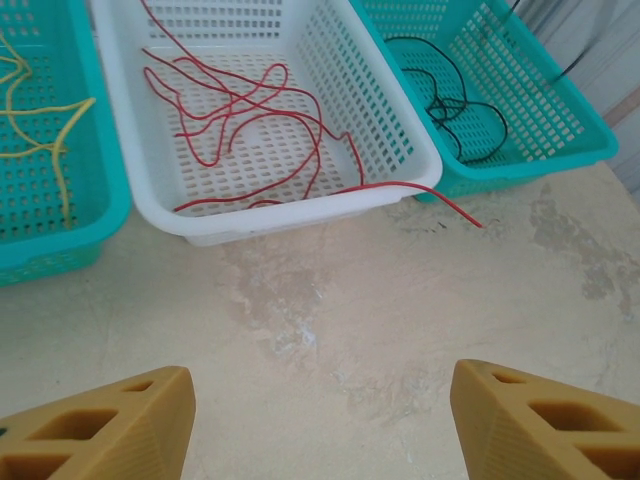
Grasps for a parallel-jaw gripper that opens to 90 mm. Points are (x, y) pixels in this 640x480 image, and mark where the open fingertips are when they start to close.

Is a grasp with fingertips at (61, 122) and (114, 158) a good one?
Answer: Yes

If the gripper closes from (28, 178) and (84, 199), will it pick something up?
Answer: No

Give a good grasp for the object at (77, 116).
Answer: [[60, 122], [109, 162]]

